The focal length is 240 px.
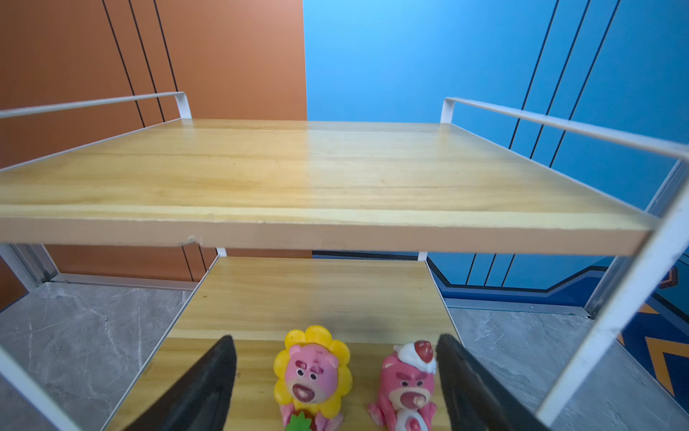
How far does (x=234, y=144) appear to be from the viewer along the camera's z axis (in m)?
0.172

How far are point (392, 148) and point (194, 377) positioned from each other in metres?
0.155

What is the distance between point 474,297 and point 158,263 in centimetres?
69.0

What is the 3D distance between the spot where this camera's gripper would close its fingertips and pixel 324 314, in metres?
0.176

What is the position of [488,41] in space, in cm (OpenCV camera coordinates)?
(20.4, -20.9, 32.3)

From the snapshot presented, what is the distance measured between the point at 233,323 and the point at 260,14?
14.27 inches

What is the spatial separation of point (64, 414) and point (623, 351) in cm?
70.5

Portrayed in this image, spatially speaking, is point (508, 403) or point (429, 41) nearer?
point (508, 403)

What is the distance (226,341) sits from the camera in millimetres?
89

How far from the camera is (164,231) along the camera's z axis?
0.088 m

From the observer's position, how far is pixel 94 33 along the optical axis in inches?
13.66

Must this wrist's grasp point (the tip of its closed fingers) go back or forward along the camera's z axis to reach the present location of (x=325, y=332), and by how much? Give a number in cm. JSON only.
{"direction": "forward", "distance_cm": 8.2}

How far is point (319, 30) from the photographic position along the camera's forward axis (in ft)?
1.078

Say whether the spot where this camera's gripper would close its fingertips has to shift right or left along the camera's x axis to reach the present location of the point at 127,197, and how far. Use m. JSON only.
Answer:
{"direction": "left", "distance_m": 0.085}

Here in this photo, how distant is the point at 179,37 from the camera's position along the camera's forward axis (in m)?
0.342

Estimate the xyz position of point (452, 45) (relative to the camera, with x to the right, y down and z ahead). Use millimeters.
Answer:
(158, -206, 327)

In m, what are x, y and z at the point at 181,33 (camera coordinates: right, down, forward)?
(-0.218, -0.230, 0.341)

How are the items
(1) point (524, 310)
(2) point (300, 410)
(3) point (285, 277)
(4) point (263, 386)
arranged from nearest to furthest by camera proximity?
(2) point (300, 410)
(4) point (263, 386)
(3) point (285, 277)
(1) point (524, 310)

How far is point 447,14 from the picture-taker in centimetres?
31.2

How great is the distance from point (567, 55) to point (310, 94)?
1.162 feet

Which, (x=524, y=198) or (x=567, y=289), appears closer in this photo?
(x=524, y=198)

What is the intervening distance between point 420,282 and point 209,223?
0.277 m

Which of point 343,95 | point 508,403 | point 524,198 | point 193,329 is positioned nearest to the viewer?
point 508,403

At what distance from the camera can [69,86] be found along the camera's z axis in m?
0.382

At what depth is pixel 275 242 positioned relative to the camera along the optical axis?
0.292 ft

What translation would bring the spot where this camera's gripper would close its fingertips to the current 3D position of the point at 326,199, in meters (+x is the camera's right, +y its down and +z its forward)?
(-0.003, -0.054, 0.007)

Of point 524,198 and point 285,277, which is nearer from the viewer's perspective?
point 524,198
